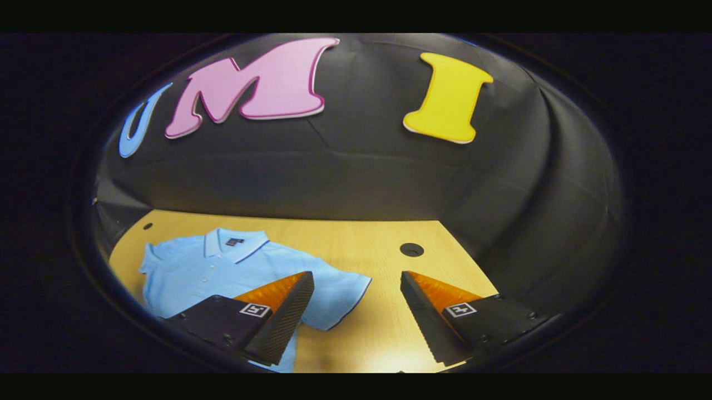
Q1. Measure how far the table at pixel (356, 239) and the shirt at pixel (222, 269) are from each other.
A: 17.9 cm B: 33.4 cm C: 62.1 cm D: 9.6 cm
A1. B

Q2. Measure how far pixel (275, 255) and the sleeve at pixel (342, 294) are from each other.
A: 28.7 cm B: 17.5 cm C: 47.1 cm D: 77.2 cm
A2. B

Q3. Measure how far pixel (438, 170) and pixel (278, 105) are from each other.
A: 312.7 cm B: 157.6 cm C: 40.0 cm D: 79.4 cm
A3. C

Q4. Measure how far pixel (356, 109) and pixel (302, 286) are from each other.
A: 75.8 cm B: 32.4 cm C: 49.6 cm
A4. B

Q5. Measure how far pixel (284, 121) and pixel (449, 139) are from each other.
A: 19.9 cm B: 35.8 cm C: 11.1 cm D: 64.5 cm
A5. B

